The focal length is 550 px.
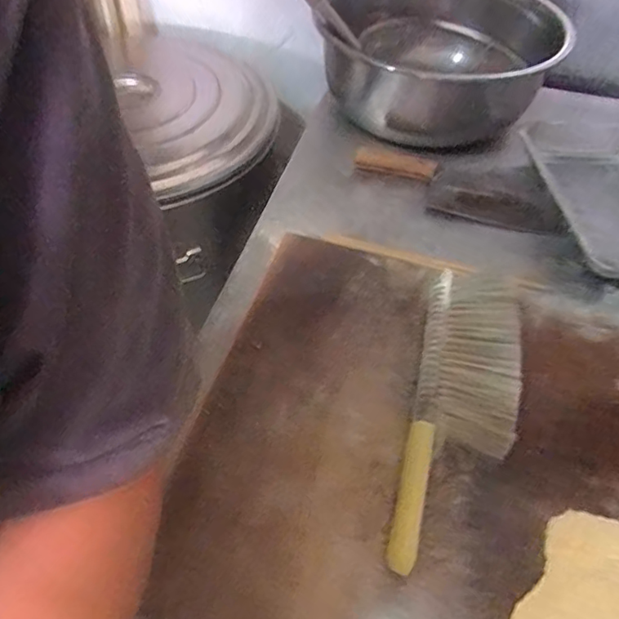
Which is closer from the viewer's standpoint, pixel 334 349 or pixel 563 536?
pixel 563 536

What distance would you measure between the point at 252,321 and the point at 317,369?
0.276ft

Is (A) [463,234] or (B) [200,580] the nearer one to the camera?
(B) [200,580]

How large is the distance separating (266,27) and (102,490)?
1079 mm

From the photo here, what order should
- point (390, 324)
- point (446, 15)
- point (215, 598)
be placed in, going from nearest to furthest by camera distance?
point (215, 598), point (390, 324), point (446, 15)

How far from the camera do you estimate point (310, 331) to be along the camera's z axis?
1.861 ft

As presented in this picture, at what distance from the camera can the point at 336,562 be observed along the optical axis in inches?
16.63

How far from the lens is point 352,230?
0.728m

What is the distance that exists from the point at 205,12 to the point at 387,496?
1064 millimetres

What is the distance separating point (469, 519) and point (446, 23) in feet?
2.748

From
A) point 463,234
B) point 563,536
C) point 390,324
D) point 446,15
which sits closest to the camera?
point 563,536

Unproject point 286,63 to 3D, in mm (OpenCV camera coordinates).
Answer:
(-48, -506, 1135)

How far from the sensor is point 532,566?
0.430 metres

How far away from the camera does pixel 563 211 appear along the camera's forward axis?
2.393 ft

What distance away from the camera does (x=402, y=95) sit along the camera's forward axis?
2.768 feet

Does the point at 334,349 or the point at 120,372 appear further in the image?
the point at 334,349

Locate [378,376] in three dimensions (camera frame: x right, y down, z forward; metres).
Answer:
(0.065, 0.064, 0.533)

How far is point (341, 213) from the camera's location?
0.747 m

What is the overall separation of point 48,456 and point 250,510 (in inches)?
9.87

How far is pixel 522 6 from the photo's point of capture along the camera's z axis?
2.844ft

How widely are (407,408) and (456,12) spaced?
775 millimetres

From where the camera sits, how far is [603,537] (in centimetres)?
44.8

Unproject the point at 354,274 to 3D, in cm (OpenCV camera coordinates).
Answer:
(5.0, -3.9, 62.2)
